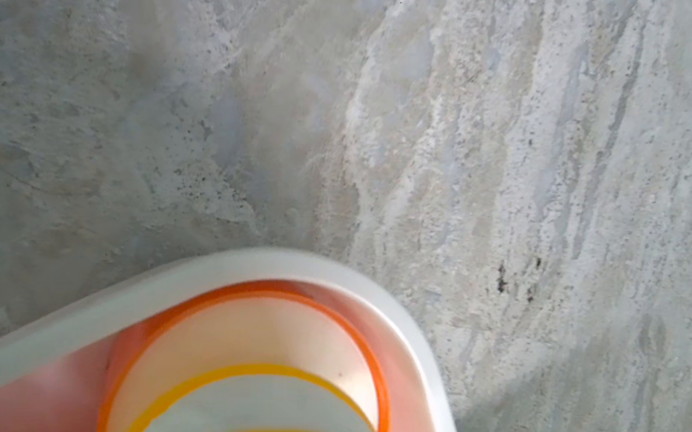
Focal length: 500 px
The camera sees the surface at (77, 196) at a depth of 14.5cm.
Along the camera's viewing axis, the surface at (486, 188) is 21.2cm out.
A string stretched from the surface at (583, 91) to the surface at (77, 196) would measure 20.3cm.
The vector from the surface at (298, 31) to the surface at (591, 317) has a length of 17.7cm.
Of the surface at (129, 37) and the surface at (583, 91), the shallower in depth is the surface at (129, 37).
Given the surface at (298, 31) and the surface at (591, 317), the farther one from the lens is the surface at (591, 317).
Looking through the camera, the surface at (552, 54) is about 22.0cm away.
